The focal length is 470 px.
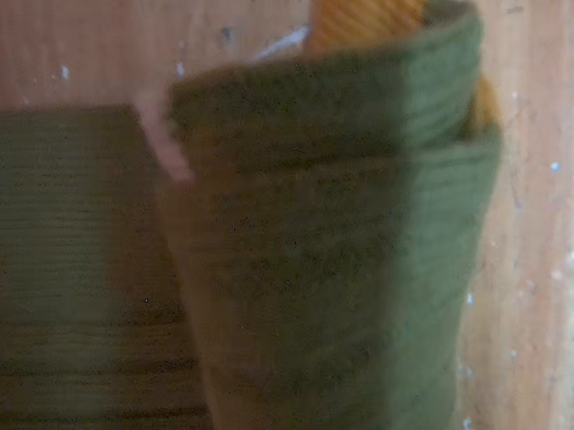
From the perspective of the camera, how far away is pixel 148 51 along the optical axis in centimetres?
11.5

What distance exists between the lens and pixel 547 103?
8.3 centimetres

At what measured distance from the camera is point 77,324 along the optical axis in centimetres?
12.4

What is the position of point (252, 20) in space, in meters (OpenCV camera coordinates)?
(-0.006, -0.038, 0.104)

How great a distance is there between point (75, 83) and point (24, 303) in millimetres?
51

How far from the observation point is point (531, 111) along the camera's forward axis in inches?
3.30

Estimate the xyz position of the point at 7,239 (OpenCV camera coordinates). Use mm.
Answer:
(-64, 6, 125)

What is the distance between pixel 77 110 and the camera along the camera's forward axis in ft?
0.404

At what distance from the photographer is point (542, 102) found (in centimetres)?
8.3

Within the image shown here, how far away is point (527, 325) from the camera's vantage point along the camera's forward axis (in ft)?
0.293

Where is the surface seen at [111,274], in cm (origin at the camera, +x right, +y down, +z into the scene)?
(-4.0, 1.3, 11.9)

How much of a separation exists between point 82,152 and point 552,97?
0.103m

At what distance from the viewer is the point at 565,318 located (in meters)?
0.086

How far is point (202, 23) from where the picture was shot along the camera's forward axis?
10.9 centimetres
